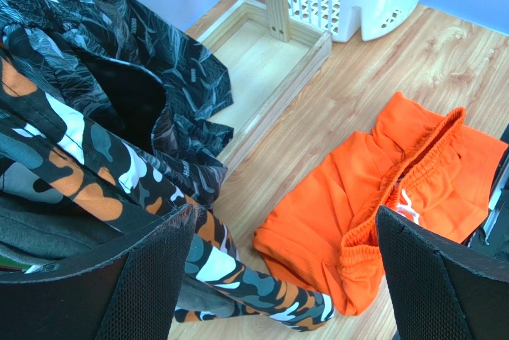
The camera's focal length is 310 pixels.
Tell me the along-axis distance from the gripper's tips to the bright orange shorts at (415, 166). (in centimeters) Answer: About 21.9 cm, forward only.
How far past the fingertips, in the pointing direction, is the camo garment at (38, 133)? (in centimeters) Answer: That'd be 2.8 cm.
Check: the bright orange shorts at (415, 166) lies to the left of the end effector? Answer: Nope
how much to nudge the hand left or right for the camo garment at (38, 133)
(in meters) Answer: 0.122 m to the left, more or less.
